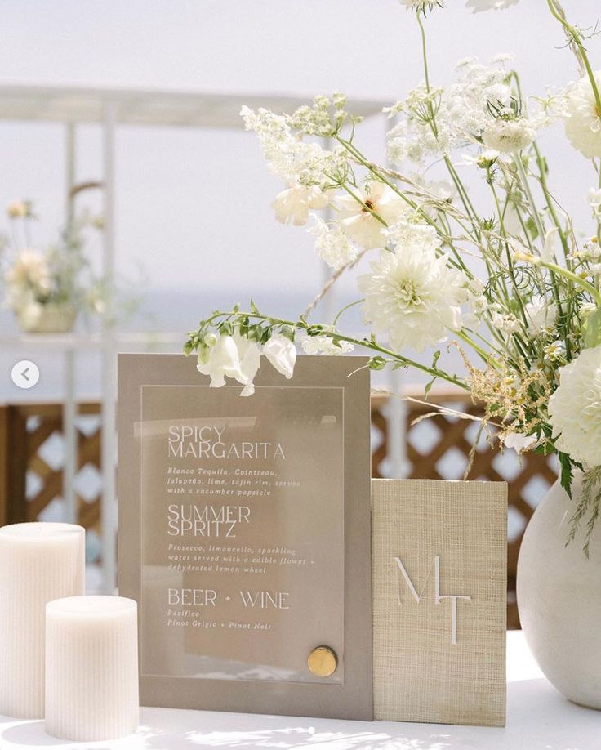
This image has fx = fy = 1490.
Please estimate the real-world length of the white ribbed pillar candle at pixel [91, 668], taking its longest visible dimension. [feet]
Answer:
about 0.4 feet
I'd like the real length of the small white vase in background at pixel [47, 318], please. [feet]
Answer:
about 0.4 feet
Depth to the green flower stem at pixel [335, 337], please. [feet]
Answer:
about 4.0 feet
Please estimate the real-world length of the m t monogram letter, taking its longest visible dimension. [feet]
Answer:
about 0.3 feet
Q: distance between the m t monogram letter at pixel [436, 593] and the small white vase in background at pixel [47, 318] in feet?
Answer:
about 7.4 feet
